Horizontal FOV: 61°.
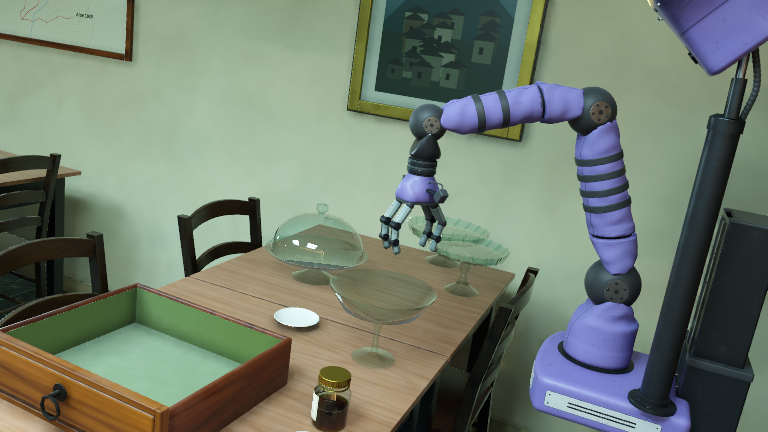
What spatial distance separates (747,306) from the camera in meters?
1.25

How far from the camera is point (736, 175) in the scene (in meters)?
2.16

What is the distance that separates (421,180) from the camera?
4.241 ft

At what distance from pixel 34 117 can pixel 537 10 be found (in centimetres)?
256.7

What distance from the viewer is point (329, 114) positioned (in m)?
2.70

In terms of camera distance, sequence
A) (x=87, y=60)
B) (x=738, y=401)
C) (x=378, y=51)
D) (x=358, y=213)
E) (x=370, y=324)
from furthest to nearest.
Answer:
1. (x=87, y=60)
2. (x=358, y=213)
3. (x=378, y=51)
4. (x=370, y=324)
5. (x=738, y=401)

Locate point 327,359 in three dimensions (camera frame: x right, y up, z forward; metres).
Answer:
(-0.131, -0.333, 1.521)

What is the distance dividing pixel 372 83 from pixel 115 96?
4.419 feet

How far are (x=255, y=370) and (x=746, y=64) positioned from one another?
3.356 ft

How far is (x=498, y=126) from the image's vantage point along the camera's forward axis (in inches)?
50.63

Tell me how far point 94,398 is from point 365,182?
5.618ft

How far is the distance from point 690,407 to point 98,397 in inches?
43.61

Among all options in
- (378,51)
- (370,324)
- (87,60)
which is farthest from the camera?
(87,60)

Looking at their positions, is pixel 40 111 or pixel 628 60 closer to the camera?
pixel 628 60

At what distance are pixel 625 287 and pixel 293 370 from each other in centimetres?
73.1

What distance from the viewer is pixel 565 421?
8.342 ft

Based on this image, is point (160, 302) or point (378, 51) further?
point (378, 51)

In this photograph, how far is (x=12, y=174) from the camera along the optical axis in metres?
2.71

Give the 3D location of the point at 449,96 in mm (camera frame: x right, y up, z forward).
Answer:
(247, 451, 2472)

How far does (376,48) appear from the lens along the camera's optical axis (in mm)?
2551

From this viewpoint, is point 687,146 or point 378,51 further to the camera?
point 378,51

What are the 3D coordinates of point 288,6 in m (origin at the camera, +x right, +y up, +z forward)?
(-0.392, 0.859, 2.684)

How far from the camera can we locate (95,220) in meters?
3.31
